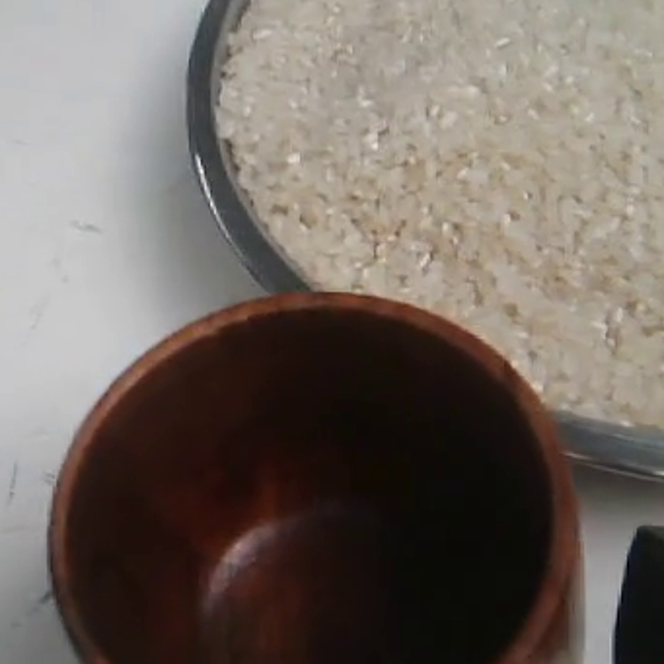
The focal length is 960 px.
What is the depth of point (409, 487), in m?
0.161
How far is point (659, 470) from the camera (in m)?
0.157
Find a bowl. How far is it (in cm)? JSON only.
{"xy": [629, 450], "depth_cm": 16.0}
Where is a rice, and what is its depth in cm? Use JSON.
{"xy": [577, 160], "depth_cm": 19.4}
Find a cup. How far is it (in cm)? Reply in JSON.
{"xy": [314, 538], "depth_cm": 17.3}
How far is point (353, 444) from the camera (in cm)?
16.2
